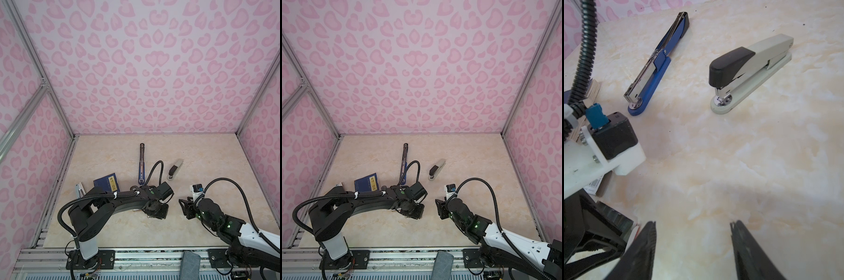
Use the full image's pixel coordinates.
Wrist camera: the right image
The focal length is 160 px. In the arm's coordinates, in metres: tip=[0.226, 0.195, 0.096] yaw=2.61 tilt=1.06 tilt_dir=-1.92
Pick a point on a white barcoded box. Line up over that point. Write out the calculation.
White barcoded box: at (595, 188)
Spot straight below the gripper: (716, 237)
Error right in the image ≈ -0.173 m
Error up in the image ≈ 0.062 m
Image right, in the arm's axes = (cos(yaw), sin(yaw)) = (cos(2.61), sin(2.61)) = (-0.862, 0.507)
Image up, in the arm's axes = (-sin(yaw), cos(yaw)) = (-0.507, -0.862)
Move = error right * image right + error up * image up = -0.173 * (-0.862, 0.507) + 0.062 * (-0.507, -0.862) = (0.118, -0.141) m
Target = tip + move = (0.226, 0.195) + (0.118, -0.141) = (0.344, 0.054) m
Length of the move = sqrt(0.118^2 + (-0.141)^2) = 0.184 m
Lined up to begin with (within 0.02 m)? 0.184 >= 0.02, so no
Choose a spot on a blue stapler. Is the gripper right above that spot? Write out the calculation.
Blue stapler: at (657, 65)
Spot straight below the gripper: (716, 237)
Error right in the image ≈ -0.096 m
Error up in the image ≈ 0.293 m
Image right, in the arm's axes = (cos(yaw), sin(yaw)) = (cos(2.61), sin(2.61)) = (-0.862, 0.507)
Image up, in the arm's axes = (-sin(yaw), cos(yaw)) = (-0.507, -0.862)
Move = error right * image right + error up * image up = -0.096 * (-0.862, 0.507) + 0.293 * (-0.507, -0.862) = (-0.066, -0.301) m
Target = tip + move = (0.226, 0.195) + (-0.066, -0.301) = (0.160, -0.106) m
Length of the move = sqrt((-0.066)^2 + (-0.301)^2) = 0.308 m
Lined up (within 0.02 m)? 0.308 >= 0.02, so no
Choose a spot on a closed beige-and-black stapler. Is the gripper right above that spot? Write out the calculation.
Closed beige-and-black stapler: at (749, 72)
Spot straight below the gripper: (716, 237)
Error right in the image ≈ 0.070 m
Error up in the image ≈ 0.191 m
Image right, in the arm's axes = (cos(yaw), sin(yaw)) = (cos(2.61), sin(2.61)) = (-0.862, 0.507)
Image up, in the arm's axes = (-sin(yaw), cos(yaw)) = (-0.507, -0.862)
Move = error right * image right + error up * image up = 0.070 * (-0.862, 0.507) + 0.191 * (-0.507, -0.862) = (-0.157, -0.129) m
Target = tip + move = (0.226, 0.195) + (-0.157, -0.129) = (0.069, 0.066) m
Length of the move = sqrt((-0.157)^2 + (-0.129)^2) = 0.203 m
Lined up (within 0.02 m)? 0.203 >= 0.02, so no
